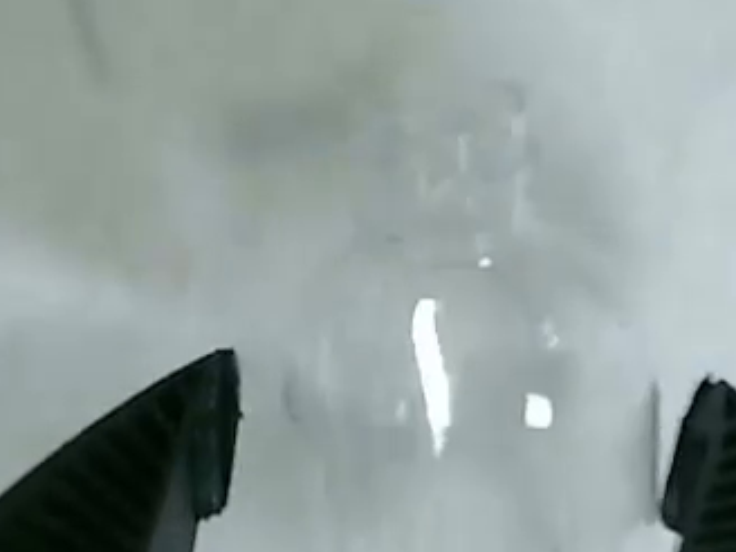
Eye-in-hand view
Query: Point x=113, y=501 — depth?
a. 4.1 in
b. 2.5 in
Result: a
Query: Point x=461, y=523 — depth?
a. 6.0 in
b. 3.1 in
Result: a
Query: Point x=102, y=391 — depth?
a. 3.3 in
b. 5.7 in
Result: b
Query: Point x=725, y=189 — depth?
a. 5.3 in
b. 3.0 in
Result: a
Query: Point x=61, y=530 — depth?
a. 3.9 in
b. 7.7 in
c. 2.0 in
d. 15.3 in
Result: a
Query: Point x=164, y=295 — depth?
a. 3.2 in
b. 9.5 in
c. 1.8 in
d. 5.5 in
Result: d
